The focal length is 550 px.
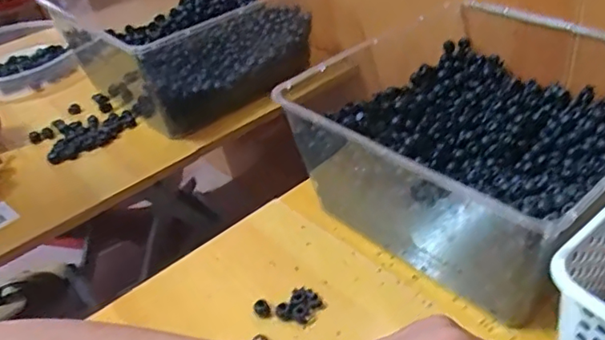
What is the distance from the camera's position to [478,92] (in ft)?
2.088

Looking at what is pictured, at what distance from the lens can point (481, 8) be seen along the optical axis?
64.1 centimetres

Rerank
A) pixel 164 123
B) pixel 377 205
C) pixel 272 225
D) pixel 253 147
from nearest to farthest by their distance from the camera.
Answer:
pixel 377 205
pixel 272 225
pixel 164 123
pixel 253 147

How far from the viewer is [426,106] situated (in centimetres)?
62.0

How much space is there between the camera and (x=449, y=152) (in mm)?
599

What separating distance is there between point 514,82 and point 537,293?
297 millimetres

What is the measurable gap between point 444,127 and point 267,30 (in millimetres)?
372

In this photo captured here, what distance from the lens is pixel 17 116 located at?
0.916 m

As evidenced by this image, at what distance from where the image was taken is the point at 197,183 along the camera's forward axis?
1469mm

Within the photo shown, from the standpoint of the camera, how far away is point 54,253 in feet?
3.838

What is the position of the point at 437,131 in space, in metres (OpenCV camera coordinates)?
(0.152, -0.044, 0.608)

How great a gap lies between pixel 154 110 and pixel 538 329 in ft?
1.895

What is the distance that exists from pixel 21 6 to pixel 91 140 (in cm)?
63.8

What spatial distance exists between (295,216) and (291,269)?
0.068 metres

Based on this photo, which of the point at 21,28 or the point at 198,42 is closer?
the point at 198,42

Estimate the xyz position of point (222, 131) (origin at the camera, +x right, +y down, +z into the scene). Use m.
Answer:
(-0.108, -0.051, 0.761)

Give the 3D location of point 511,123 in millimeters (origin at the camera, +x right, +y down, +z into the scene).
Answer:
(232, -51, 594)

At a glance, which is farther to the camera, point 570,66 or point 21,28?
point 21,28

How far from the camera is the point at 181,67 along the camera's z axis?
2.849 ft

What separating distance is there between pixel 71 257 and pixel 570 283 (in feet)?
3.548

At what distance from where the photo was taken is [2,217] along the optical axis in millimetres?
673

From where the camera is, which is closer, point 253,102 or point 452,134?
point 452,134

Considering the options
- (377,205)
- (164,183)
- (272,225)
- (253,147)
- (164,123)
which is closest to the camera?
(377,205)
